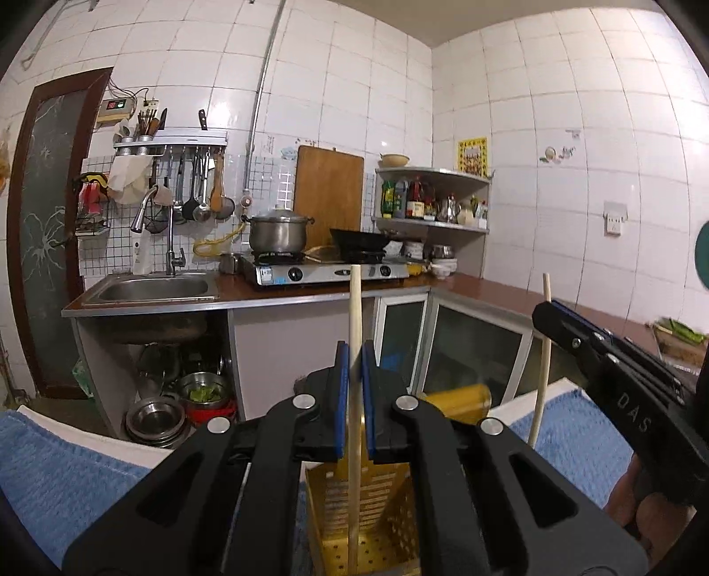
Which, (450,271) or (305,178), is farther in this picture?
(450,271)

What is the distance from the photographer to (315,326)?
1059mm

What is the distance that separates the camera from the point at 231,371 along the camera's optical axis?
0.903 metres

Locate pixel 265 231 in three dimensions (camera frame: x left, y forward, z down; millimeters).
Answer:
(348, 1030, -202)

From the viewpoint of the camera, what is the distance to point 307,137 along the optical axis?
4.553ft

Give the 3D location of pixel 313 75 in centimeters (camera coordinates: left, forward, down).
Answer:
(24.3, 129.7, -125.6)

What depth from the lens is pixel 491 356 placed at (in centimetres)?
102.3

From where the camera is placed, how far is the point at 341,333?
1146 mm

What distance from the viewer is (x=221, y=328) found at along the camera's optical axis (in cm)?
88.2

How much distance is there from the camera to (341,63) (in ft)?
4.464

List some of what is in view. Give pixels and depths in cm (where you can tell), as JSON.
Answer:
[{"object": "kitchen counter", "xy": [310, 295], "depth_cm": 94.9}, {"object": "sink", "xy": [155, 288], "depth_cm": 83.6}, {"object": "yellow perforated holder", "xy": [381, 523]}, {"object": "blue towel", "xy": [67, 483]}, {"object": "gas stove", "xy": [328, 270], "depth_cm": 105.9}]

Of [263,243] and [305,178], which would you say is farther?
[305,178]

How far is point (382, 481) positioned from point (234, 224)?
4.431 ft

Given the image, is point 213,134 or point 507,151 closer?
point 213,134

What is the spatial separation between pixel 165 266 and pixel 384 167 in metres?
1.395

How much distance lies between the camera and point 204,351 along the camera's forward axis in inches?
46.97

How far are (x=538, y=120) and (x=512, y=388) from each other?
1.501 metres

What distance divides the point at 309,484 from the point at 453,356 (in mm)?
1218
